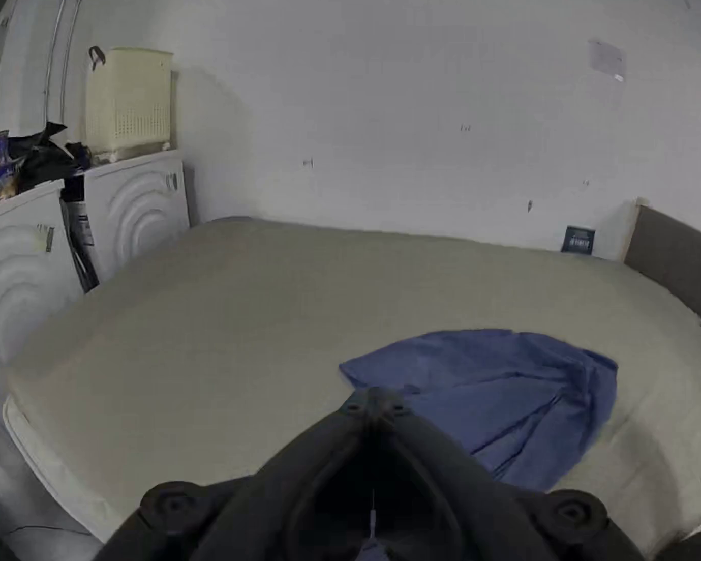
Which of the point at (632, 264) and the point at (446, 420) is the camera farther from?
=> The point at (632, 264)
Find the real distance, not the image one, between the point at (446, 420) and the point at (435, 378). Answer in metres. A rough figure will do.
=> 0.08 m
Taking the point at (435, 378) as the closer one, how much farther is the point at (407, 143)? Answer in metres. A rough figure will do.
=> 0.62 m
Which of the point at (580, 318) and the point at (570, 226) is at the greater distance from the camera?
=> The point at (570, 226)
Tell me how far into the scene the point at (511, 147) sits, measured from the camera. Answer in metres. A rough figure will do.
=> 0.97 m
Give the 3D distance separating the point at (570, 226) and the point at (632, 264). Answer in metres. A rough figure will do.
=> 0.38 m
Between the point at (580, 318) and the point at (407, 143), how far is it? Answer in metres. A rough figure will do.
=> 0.89 m
